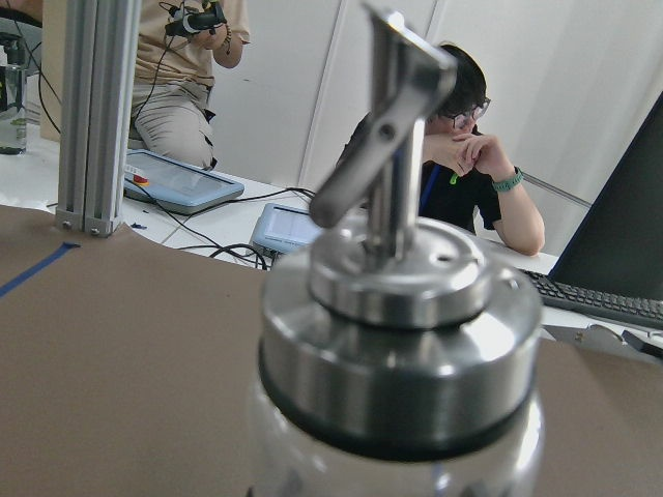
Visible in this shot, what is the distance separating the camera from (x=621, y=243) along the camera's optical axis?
67.7 centimetres

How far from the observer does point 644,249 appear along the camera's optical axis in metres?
0.69

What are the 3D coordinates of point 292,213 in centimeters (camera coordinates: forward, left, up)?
(101.3, 8.5, 7.0)

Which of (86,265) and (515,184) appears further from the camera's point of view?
(515,184)

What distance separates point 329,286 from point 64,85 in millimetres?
463

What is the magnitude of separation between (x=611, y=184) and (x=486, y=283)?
21.92 inches

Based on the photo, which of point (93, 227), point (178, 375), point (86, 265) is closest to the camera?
point (178, 375)

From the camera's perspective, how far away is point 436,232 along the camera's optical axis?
0.20 m

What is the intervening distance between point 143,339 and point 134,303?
0.06m

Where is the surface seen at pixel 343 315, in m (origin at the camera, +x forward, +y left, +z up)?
(0.166, -0.004, -0.024)

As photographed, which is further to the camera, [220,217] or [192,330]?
[220,217]

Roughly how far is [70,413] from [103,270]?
20.0cm

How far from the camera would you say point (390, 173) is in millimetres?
166

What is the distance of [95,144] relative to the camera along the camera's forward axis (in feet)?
1.68

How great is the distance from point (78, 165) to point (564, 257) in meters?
0.63

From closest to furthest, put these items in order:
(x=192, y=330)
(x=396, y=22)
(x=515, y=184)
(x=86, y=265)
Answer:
(x=396, y=22) < (x=192, y=330) < (x=86, y=265) < (x=515, y=184)

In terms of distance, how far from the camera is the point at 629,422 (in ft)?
1.58

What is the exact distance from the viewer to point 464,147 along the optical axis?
110.3 centimetres

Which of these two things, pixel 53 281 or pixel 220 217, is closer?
pixel 53 281

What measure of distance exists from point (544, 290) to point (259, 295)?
68.9 cm

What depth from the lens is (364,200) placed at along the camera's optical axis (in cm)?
16.4

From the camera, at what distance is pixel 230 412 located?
365 mm

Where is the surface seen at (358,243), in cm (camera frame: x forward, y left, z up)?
(18.6, -1.0, 0.1)
